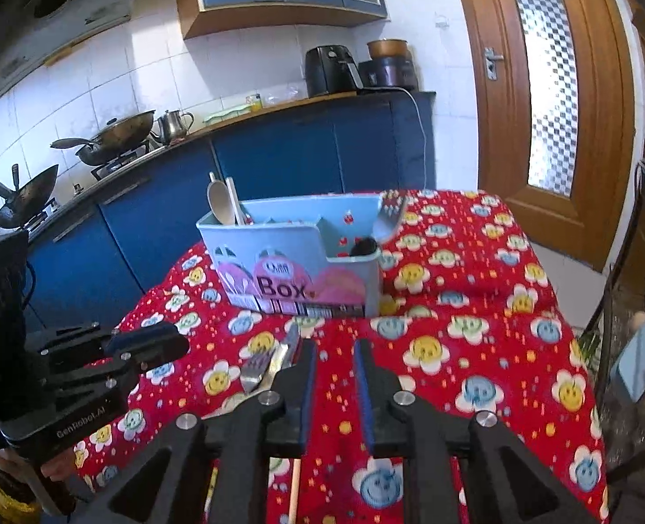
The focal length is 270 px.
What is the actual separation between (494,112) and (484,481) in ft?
5.009

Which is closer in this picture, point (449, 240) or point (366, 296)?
point (366, 296)

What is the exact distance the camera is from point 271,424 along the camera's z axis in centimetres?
6.9

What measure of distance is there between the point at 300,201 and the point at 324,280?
90mm

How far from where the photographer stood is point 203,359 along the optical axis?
25.9 centimetres

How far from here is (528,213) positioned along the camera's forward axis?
3.736 feet

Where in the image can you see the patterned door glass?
[550,80]

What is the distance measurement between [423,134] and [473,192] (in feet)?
3.528

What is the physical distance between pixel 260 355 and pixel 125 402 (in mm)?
152

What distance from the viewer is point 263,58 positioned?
1.115m

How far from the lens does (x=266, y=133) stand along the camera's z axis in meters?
0.812

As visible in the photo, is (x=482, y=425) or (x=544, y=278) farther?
(x=544, y=278)

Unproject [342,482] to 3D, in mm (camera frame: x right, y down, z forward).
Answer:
(12, 146, 138)

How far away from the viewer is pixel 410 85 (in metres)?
1.200

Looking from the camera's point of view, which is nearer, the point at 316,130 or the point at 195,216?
the point at 195,216

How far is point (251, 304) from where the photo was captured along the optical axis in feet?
1.012

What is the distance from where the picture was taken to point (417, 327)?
238 mm

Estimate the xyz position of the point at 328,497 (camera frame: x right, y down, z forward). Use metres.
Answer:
(0.002, 0.154, 0.130)
